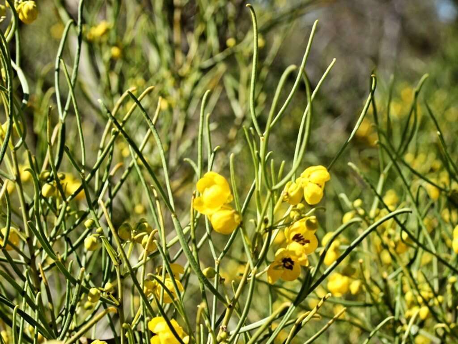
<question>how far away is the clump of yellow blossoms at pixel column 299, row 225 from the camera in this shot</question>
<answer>Roughly 32.6 centimeters.</answer>
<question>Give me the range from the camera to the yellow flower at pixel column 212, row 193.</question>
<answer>Roughly 30.8 centimeters.</answer>
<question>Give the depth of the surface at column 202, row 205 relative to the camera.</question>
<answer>Roughly 31.3 centimeters.</answer>
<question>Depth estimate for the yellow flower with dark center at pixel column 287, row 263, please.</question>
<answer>Roughly 32.6 centimeters.</answer>
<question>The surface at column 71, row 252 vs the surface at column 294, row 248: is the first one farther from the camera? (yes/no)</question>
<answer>Yes.</answer>
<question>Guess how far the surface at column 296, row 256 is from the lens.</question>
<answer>Roughly 32.3 centimeters.</answer>
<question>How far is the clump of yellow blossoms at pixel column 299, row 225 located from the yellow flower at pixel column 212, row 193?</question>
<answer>Roughly 4.1 centimeters.</answer>
